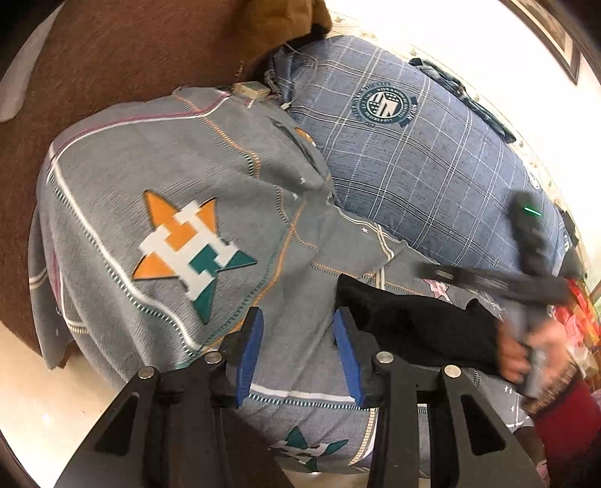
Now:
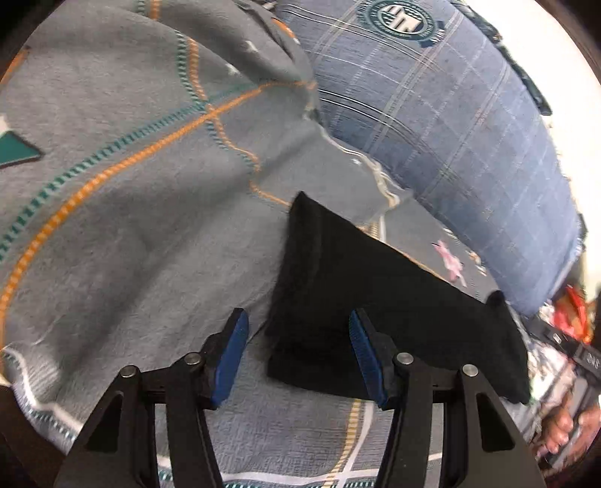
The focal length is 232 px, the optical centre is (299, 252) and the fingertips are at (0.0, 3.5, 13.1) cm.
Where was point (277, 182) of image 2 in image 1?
[324, 256]
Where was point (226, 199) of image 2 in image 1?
[306, 271]
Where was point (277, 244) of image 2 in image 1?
[329, 292]
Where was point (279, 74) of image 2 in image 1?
[314, 188]
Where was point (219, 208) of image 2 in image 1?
[303, 276]
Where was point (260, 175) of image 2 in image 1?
[316, 255]
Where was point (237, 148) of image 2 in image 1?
[306, 243]
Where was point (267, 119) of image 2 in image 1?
[311, 218]
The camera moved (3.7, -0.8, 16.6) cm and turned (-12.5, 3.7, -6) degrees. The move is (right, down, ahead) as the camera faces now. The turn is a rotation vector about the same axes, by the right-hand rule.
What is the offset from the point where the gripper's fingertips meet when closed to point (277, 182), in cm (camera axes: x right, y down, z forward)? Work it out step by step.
Same point in image 1: (324, 256)
Lens distortion: small
Corrected for the turn = (324, 256) rotated by (12.5, -3.7, 6) degrees = (311, 207)
Disparity in x = 311 - 277 = 34 px
Pixels from centre = 311 - 299 = 12 px
Depth = (focal length · move right - pixels from centre · move ahead) / disparity = (232 · 3.7 - 12 · 16.6) / 34 = (858.4 - 199.2) / 34 = 659.2 / 34 = 19.4 cm
Right of the camera ≈ -1.9 cm
Down from the camera ≈ -6.1 cm
Offset = (right, down, depth) - fingertips = (-1.9, -6.1, 19.4) - (0.0, 3.5, 13.1) = (-1.9, -9.6, 6.3) cm
If I closed now, would that point be between the fingertips? no
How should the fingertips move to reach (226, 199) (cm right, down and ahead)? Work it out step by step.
Same point in image 1: (306, 271)
Lens distortion: small
Corrected for the turn = (306, 271) rotated by (12.5, -3.7, 6) degrees = (292, 220)
Disparity in x = 292 - 226 = 66 px
Pixels from centre = 292 - 299 = -7 px
Depth = (focal length · move right - pixels from centre · move ahead) / disparity = (232 · 3.7 - (-7) · 16.6) / 66 = (858.4 - (-116.2)) / 66 = 974.6 / 66 = 14.8 cm
Right of the camera ≈ -4.9 cm
Down from the camera ≈ -3.6 cm
Offset = (right, down, depth) - fingertips = (-4.9, -3.6, 14.8) - (0.0, 3.5, 13.1) = (-4.9, -7.1, 1.7) cm
If I closed now, would that point be between the fingertips? no
